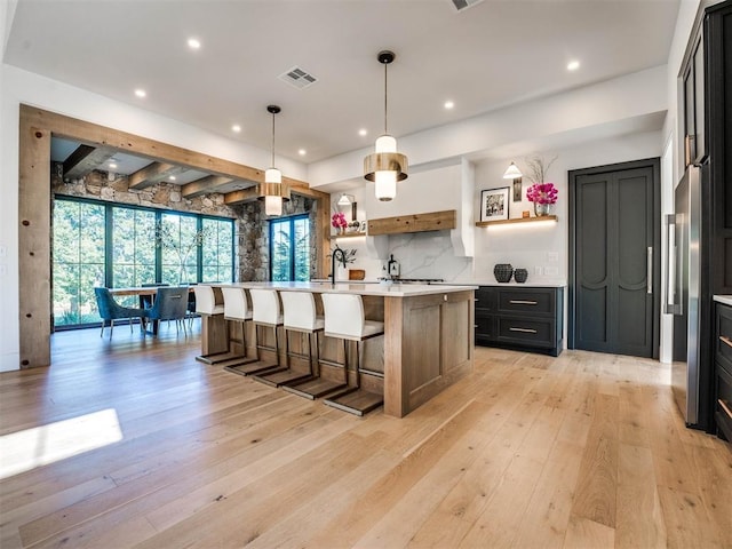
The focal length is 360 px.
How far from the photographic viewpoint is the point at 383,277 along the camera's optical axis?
6.42 metres

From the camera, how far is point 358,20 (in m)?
3.04

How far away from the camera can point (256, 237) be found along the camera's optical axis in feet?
30.8

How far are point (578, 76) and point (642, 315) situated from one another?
281 centimetres

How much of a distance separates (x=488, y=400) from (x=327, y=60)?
3.51 metres

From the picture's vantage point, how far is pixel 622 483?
1.77 m

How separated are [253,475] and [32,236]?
3840mm

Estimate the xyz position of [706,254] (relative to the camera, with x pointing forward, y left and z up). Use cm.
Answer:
(224, -210, 12)

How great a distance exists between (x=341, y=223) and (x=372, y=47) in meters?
3.52

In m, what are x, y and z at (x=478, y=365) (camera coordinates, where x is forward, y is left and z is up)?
(3.96, -1.23, -0.99)

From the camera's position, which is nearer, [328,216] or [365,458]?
[365,458]

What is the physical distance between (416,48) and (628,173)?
2.98m

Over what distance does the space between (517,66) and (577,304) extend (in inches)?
116

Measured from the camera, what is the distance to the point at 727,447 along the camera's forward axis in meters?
2.09

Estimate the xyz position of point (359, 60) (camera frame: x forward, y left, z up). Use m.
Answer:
(3.62, 0.06, 2.14)

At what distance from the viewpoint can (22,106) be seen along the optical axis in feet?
12.5

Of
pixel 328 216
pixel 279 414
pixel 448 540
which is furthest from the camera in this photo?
pixel 328 216

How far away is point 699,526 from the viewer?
1.46 m

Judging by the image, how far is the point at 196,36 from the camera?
3.24 metres

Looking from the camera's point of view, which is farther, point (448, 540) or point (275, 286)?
point (275, 286)

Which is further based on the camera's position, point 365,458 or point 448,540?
point 365,458

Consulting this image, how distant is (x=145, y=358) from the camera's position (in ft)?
14.0

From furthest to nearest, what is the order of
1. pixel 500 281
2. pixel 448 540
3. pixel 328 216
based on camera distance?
pixel 328 216
pixel 500 281
pixel 448 540
